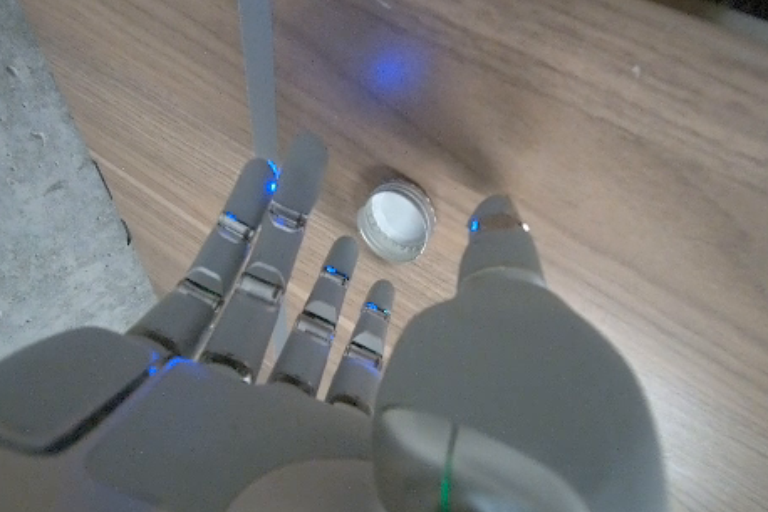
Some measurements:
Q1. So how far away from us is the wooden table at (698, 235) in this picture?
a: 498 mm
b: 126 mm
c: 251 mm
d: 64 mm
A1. b

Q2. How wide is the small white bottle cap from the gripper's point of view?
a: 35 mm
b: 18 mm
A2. a

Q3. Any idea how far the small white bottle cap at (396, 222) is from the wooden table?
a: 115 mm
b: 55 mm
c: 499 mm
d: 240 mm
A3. a

